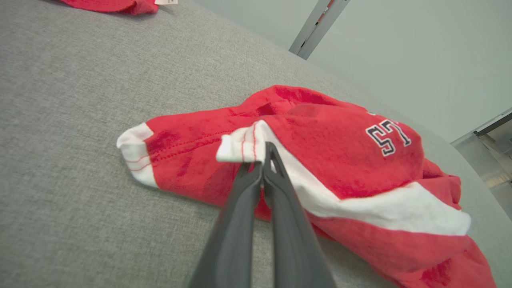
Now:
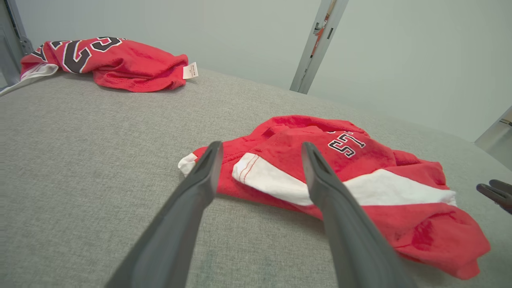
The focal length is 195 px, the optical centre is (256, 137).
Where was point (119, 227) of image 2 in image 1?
[0, 240]
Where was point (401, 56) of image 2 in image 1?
[413, 41]
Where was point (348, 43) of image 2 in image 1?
[365, 11]
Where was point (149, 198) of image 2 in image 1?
[62, 191]
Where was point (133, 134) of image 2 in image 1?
[54, 73]
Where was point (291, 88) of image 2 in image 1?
[289, 51]
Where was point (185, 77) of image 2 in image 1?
[157, 1]
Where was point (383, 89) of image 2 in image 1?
[383, 74]
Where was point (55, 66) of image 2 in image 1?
out of view
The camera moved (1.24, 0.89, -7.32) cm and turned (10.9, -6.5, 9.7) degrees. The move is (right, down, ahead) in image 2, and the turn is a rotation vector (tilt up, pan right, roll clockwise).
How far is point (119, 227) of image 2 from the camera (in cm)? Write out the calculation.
Same point in image 1: (0, 240)
Lens distortion: too large to triangulate
Depth: about 15.2 cm
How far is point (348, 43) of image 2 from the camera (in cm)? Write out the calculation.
Same point in image 1: (365, 11)
Lens distortion: small
With the camera's turn undone = (365, 11) rotated by (-10.9, 6.5, -9.7) degrees = (363, 35)
Shift in x = 363 - 348 = 15 px
Pixels from centre = 363 - 256 = 107 px
Depth = (focal length * move right - pixels from centre * move ahead) / shift = (195 * 1.24 - 107 * (-7.32)) / 15 = (241.8 - (-783.24)) / 15 = 1025.04 / 15 = 68.3 cm
